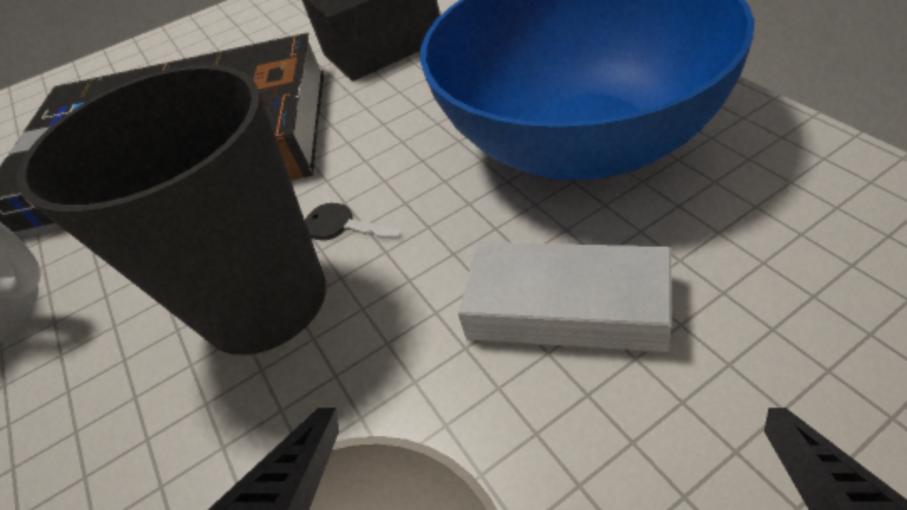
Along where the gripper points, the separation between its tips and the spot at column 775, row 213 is 164 millimetres.
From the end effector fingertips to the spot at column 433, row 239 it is 189 millimetres.
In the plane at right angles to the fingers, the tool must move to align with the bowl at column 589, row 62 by 40 millimetres to the right and 56 millimetres up.
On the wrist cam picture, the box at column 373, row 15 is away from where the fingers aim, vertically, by 83 millimetres up.
